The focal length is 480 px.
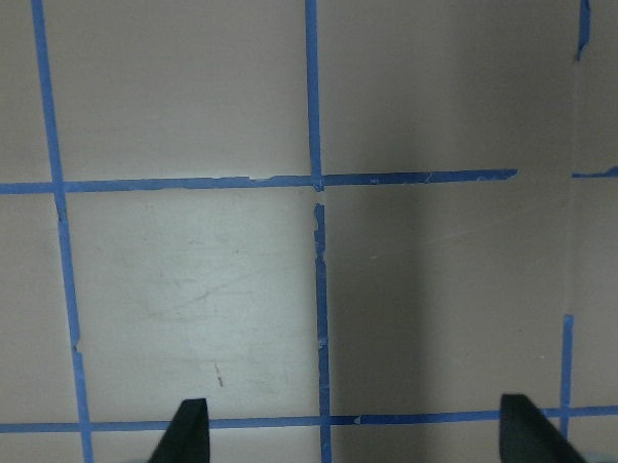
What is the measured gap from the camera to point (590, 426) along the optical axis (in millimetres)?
479

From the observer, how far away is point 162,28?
1.394 feet

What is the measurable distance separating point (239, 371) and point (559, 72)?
1.352 feet

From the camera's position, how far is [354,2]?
422 mm

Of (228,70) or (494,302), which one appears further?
(494,302)

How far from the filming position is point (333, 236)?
45.2 centimetres

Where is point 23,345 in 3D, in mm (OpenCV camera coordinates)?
(-280, 112, 467)

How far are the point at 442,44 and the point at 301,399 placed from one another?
0.363 meters

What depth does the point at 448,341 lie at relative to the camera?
46.7 cm

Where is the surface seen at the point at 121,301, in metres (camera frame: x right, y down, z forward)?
(-0.181, 0.067, 0.461)

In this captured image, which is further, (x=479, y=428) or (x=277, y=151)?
(x=479, y=428)

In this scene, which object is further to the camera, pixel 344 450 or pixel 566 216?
pixel 344 450

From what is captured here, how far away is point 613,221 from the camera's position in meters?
0.450

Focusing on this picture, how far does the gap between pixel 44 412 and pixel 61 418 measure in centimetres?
1.7

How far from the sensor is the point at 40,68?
429 millimetres

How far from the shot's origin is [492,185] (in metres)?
0.445

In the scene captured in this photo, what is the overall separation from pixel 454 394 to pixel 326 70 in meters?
0.338

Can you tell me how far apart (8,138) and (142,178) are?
4.95 inches

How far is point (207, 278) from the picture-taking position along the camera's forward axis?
458mm

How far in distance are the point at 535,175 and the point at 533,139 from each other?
3.3 cm

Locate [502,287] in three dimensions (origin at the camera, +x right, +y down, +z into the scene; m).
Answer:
(0.187, 0.055, 0.459)
